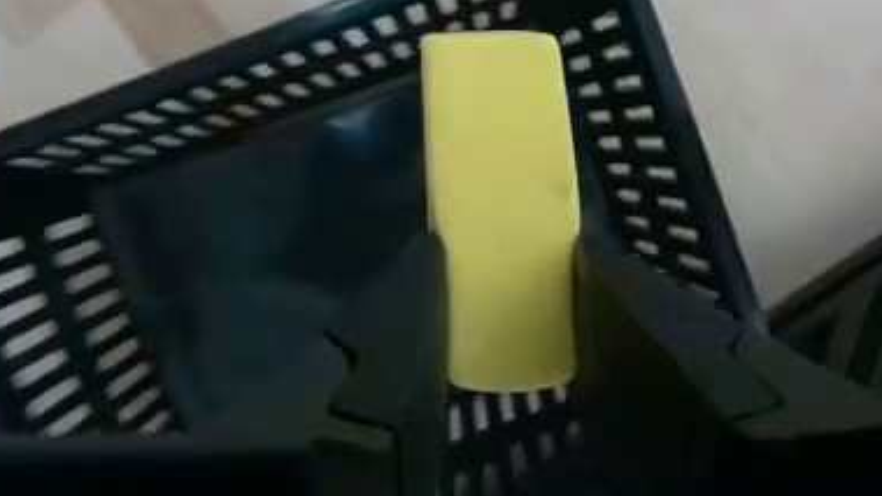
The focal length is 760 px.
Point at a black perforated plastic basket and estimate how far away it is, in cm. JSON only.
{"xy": [152, 234], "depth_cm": 20.6}
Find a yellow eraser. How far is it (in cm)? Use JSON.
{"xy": [496, 129], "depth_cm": 11.6}
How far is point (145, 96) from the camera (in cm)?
14.9
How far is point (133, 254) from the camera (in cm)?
20.5
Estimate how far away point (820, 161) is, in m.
0.205
